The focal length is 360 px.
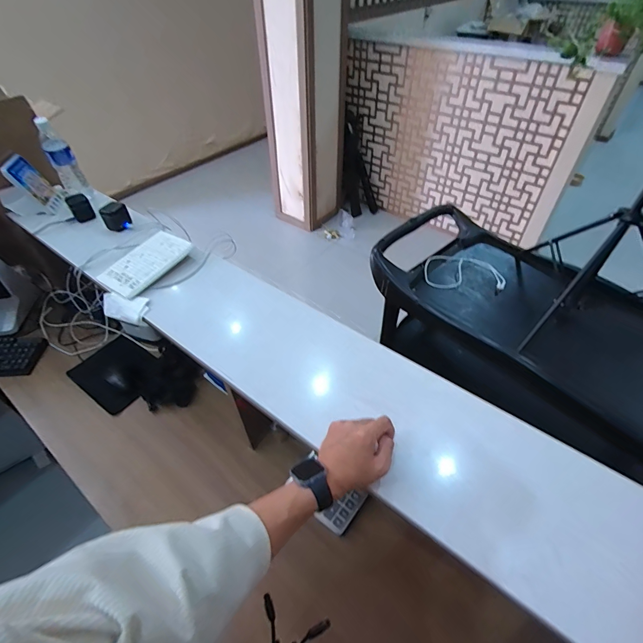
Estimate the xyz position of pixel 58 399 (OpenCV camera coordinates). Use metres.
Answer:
(-0.673, 0.199, 0.926)

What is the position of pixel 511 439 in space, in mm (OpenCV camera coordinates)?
(289, 180, 552)

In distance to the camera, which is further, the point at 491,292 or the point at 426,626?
the point at 491,292

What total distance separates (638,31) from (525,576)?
219.7 cm

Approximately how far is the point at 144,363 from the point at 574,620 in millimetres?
999

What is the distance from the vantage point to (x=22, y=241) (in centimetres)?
107.3

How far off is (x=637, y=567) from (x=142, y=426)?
37.52 inches

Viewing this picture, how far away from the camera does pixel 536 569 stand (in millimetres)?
444

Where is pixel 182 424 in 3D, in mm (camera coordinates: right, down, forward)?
(-357, 264, 927)

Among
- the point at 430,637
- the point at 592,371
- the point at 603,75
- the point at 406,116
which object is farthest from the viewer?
the point at 406,116

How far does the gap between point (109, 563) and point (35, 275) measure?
122.6 centimetres

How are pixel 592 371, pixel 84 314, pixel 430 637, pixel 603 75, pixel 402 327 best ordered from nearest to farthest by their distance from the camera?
pixel 430 637 < pixel 592 371 < pixel 84 314 < pixel 402 327 < pixel 603 75

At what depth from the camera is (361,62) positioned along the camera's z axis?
7.797 ft

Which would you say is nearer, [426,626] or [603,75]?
[426,626]

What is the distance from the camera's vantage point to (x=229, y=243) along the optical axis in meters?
0.959

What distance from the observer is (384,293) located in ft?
3.797

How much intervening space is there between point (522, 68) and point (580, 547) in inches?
90.49

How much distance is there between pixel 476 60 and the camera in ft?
6.627

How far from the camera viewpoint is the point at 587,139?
187.8 centimetres

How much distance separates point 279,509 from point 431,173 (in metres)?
2.576

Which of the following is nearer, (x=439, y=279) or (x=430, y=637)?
(x=430, y=637)

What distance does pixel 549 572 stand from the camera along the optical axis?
440mm

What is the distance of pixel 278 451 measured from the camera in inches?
35.73
